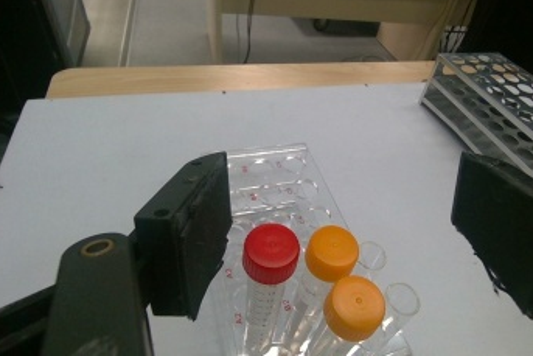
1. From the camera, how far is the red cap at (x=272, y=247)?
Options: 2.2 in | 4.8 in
4.8 in
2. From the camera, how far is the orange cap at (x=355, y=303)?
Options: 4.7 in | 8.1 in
4.7 in
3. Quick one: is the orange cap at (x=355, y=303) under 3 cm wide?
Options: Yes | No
Yes
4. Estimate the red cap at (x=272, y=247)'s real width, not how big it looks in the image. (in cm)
2.0 cm.
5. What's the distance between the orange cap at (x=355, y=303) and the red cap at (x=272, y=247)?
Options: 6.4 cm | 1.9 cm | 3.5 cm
3.5 cm
